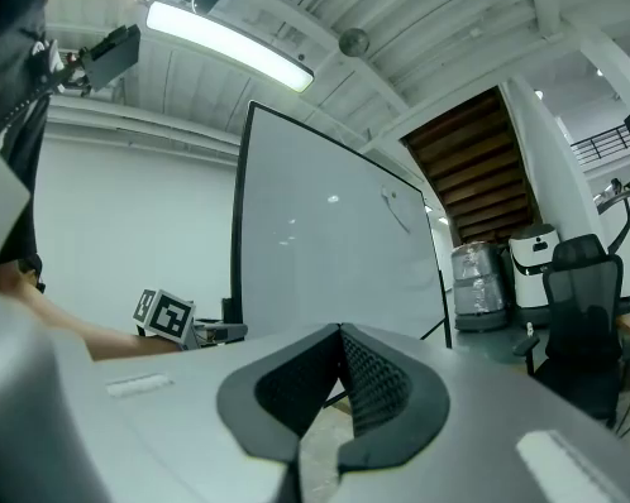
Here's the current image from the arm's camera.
Estimate depth: the board at <325, 252>.
Somewhere near 0.558 meters.
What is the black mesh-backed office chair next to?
It is next to a white and black rounded machine that stands just behind it.
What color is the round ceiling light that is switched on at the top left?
The lit ceiling light is long and narrow, not round, and it glows white.
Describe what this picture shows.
A wide-angle view from behind a dark gripper shows a large room with a big whiteboard, a wooden staircase seen from below, an office chair, and part of a person at the left holding a cube with black and white markers.
